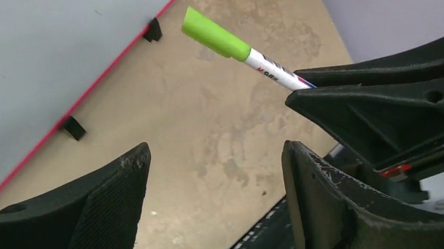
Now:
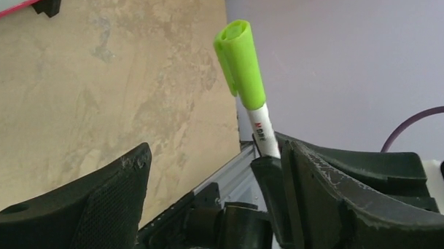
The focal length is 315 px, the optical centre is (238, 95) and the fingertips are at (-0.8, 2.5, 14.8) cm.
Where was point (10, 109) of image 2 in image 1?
[154, 116]
